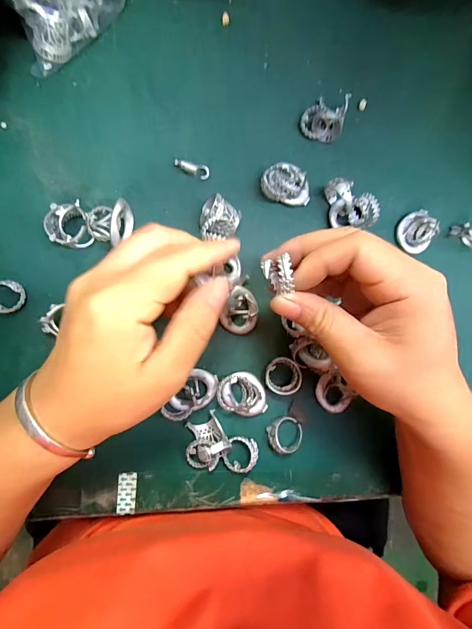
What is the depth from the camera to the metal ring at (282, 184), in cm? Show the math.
Edge pixels: (260, 185), (308, 185)
Real span across the view ≈ 3.6 cm
Apparent span = 308 - 260 = 48 px
Focal length ≈ 360 px
Depth = focal length * real span / apparent span = 360 * 3.6 / 48 = 27.0 cm
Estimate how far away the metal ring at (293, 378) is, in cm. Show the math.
Edge pixels: (283, 356), (283, 396)
Real span across the view ≈ 2.9 cm
Apparent span = 396 - 356 = 40 px
Depth = focal length * real span / apparent span = 360 * 2.9 / 40 = 26.1 cm
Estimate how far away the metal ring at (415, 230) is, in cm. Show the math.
Edge pixels: (430, 215), (401, 248)
Real span across the view ≈ 3.5 cm
Apparent span = sqrt((430 - 401)^2 + (248 - 215)^2) = 44 px
Depth = focal length * real span / apparent span = 360 * 3.5 / 44 = 28.6 cm
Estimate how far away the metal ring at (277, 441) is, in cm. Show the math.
Edge pixels: (284, 416), (284, 455)
Real span across the view ≈ 2.9 cm
Apparent span = 455 - 416 = 39 px
Depth = focal length * real span / apparent span = 360 * 2.9 / 39 = 26.8 cm
